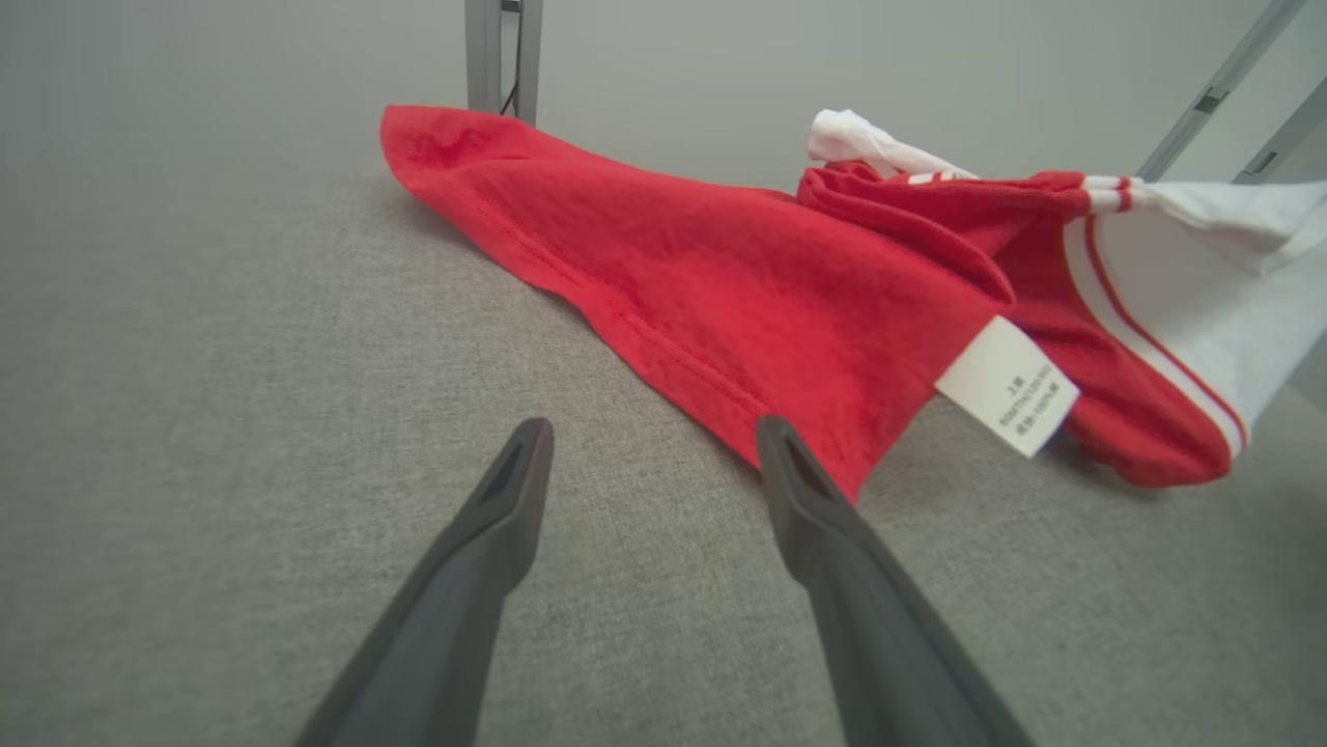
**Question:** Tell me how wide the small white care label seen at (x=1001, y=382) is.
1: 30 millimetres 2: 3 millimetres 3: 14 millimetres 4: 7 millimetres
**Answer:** 1

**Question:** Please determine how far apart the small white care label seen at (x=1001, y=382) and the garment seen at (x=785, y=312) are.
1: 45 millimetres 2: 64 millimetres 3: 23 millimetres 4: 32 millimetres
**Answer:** 2

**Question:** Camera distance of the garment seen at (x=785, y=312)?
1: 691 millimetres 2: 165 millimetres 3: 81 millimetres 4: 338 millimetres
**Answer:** 2

